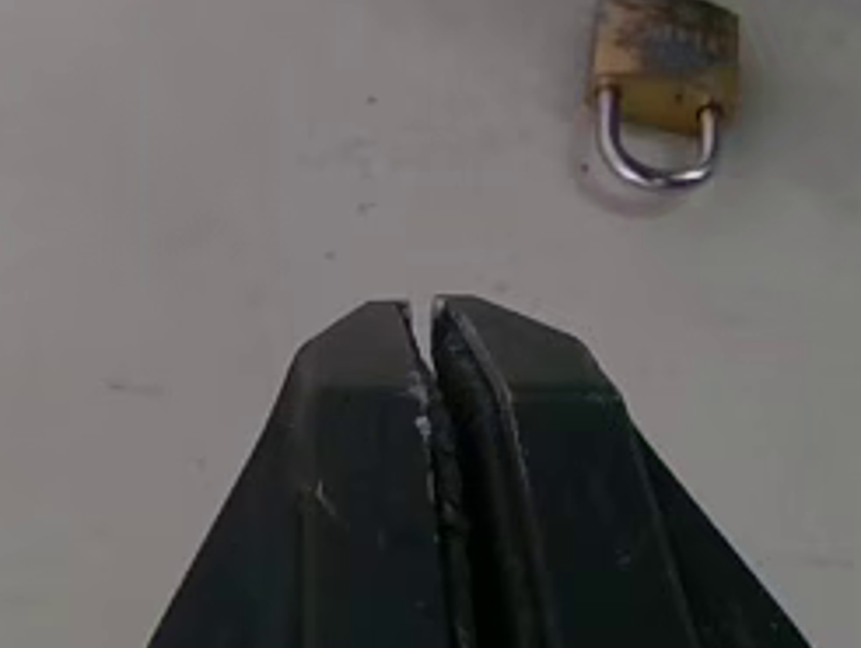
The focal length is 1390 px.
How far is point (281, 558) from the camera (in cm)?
6.8
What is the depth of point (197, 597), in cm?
6.8
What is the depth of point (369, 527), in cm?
6.8
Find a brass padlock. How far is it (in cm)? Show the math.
Location: (663, 57)
Edge pixels: (589, 89), (736, 89)
Size in the image = 736 - 589 = 147 px
Actual size ≈ 2.3 cm
Depth = focal length × actual size / size in the image = 1390 × 2.3 / 147 = 21.7 cm
